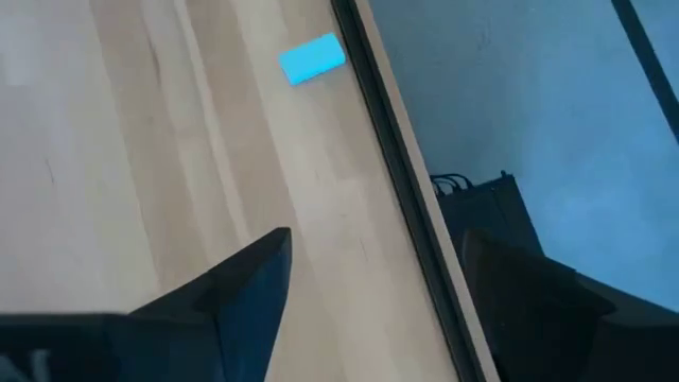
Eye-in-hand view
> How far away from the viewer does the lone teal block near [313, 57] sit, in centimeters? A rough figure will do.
That's 34 cm.
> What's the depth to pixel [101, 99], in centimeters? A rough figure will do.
I'd say 34 cm.
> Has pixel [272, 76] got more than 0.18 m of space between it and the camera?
Yes.
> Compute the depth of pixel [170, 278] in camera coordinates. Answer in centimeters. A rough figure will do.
32 cm.
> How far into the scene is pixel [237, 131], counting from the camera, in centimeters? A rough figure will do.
I'd say 34 cm.
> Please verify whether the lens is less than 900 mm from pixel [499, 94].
No.
